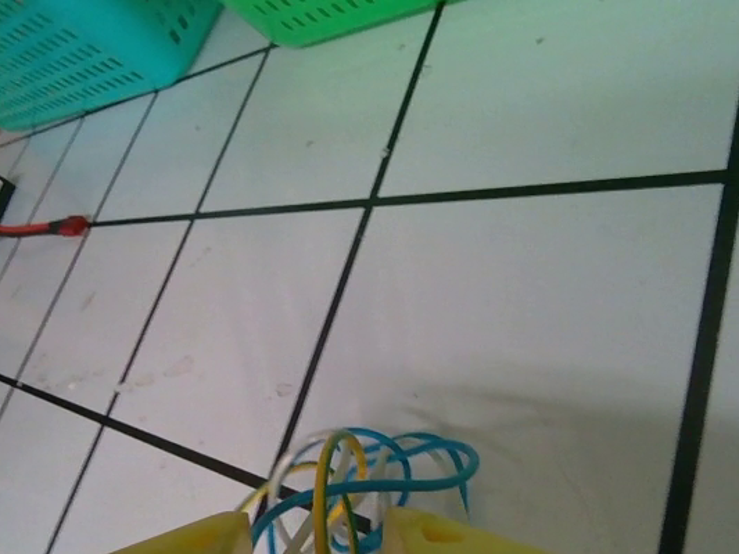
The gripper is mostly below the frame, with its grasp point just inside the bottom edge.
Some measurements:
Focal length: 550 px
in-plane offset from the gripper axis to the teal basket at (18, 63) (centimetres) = left 18 / up 8
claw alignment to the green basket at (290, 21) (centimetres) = left 1 / up 9
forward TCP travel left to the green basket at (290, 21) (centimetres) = 20
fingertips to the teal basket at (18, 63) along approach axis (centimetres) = 31
